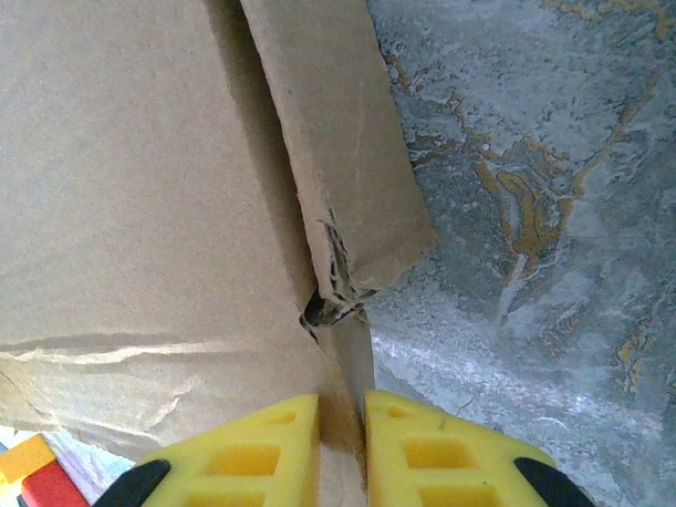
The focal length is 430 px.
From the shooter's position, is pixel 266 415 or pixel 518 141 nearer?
pixel 266 415

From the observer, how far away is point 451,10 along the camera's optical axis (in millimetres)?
107

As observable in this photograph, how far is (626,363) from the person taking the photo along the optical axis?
108mm

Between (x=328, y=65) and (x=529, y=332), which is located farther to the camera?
(x=529, y=332)

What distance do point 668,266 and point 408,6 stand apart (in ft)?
0.294

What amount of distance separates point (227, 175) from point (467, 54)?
0.224ft

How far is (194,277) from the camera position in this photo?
0.107 metres

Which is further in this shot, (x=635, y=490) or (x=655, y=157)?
(x=635, y=490)

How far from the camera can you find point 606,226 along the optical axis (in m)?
0.102

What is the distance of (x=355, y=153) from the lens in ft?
0.289

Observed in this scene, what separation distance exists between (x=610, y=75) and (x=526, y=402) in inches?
3.52

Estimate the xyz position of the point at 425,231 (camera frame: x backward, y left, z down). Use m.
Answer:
(-0.115, -0.023, -0.006)

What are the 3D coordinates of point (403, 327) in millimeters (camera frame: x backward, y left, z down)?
(-143, -22, 24)

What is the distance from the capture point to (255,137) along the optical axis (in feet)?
0.261

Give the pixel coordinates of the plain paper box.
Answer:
[138,183]

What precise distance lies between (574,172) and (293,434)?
3.40 inches

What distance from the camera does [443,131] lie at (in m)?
0.117

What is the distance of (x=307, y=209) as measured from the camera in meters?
0.079
